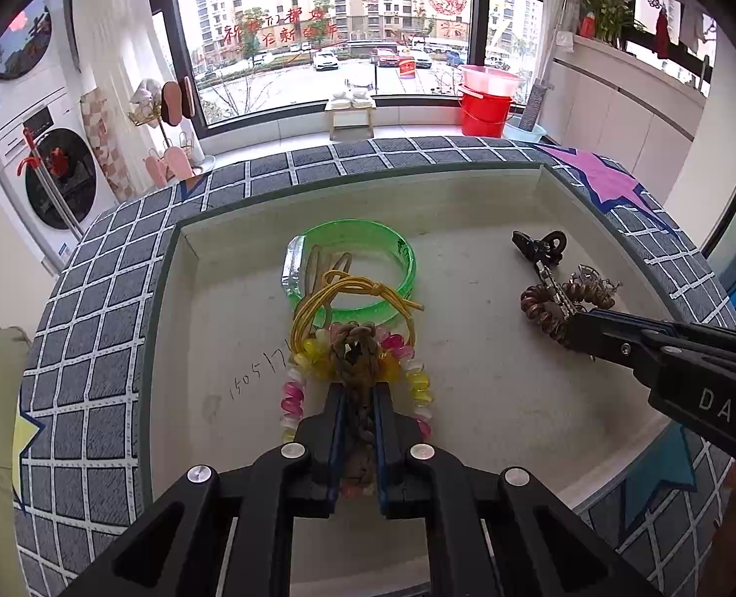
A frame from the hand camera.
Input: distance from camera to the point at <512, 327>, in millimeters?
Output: 152 millimeters
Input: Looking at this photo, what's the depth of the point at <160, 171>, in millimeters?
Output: 1236 millimeters
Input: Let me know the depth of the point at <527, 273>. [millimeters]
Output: 176 millimeters
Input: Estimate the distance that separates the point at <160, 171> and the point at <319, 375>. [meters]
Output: 1.702 meters
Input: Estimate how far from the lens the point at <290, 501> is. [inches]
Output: 2.5 inches
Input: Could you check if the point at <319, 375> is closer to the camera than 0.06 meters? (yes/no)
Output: no
